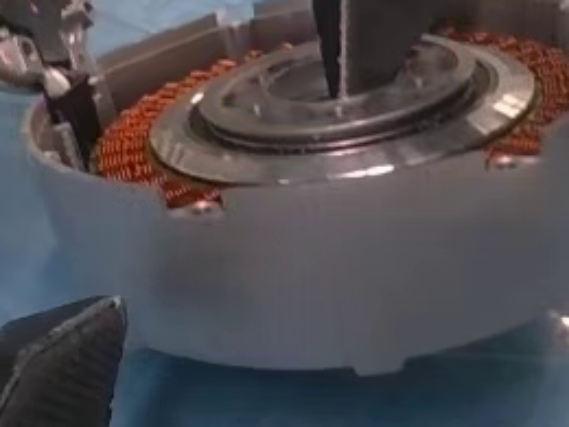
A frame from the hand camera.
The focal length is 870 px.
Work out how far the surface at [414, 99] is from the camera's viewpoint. The camera is 12.1 centimetres from the surface at [414, 99].
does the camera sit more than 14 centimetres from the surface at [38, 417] no
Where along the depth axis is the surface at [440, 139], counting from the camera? About 11.4 centimetres.
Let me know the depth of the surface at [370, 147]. Approximately 11.4 centimetres.
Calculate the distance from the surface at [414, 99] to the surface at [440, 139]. That's roughly 1.0 centimetres.
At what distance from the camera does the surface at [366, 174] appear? Somewhere near 10.1 centimetres.
